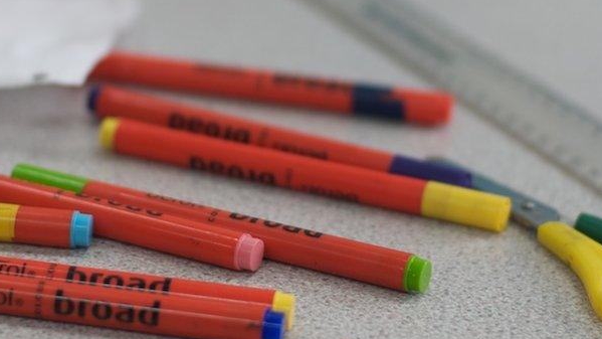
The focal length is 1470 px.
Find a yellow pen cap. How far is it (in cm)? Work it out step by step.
Pixel: (465, 206)
Opposite edges: (423, 197), (508, 215)
Size in the image = sqrt((508 - 423)**2 + (215 - 197)**2) = 87 px
Actual size ~ 2.6 cm
Distance from the camera = focal length * actual size / size in the image = 1470 * 2.6 / 87 = 43.9 cm
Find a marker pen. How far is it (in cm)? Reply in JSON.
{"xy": [50, 300], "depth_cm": 39.2}
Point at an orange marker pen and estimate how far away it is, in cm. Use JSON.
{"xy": [58, 271], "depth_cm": 40.0}
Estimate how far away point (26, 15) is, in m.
0.538
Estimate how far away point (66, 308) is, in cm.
39.2
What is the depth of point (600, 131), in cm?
49.1
